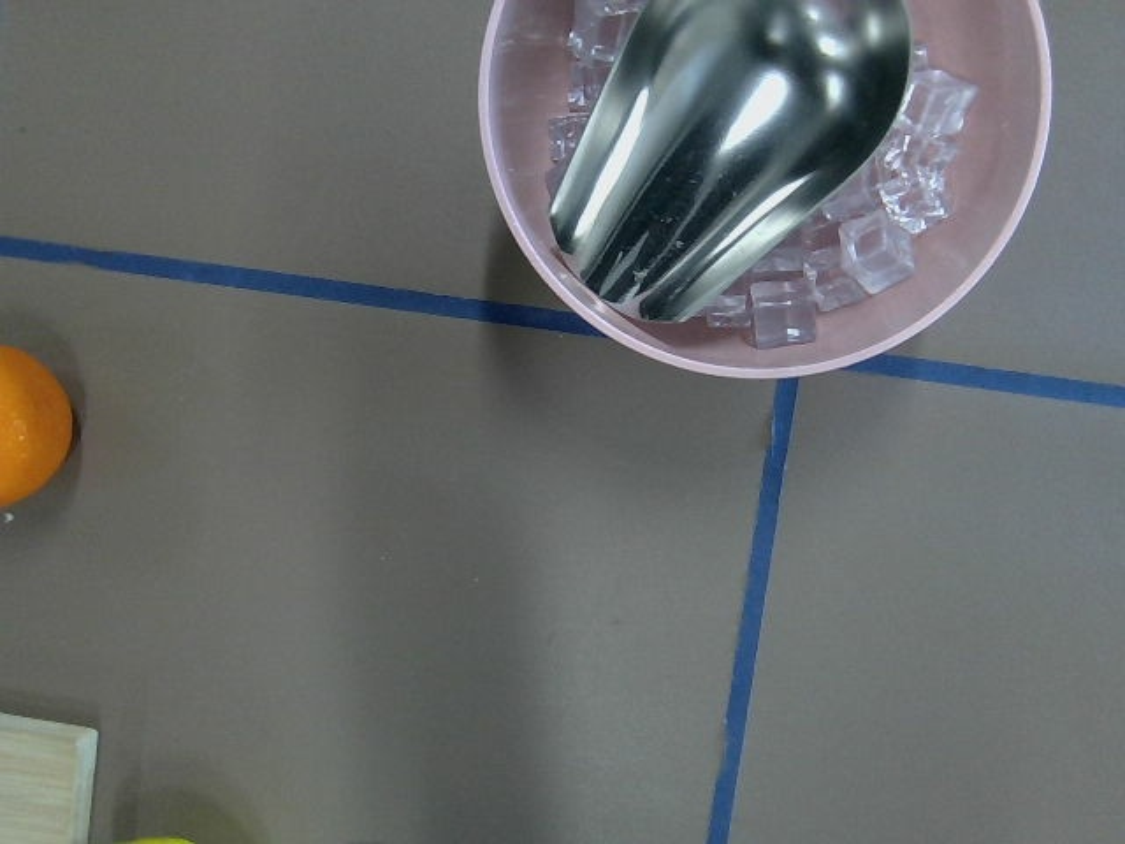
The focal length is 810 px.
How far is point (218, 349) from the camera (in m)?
0.395
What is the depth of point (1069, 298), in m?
0.381
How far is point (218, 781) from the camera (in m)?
0.405
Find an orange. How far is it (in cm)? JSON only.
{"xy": [37, 422], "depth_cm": 36.6}
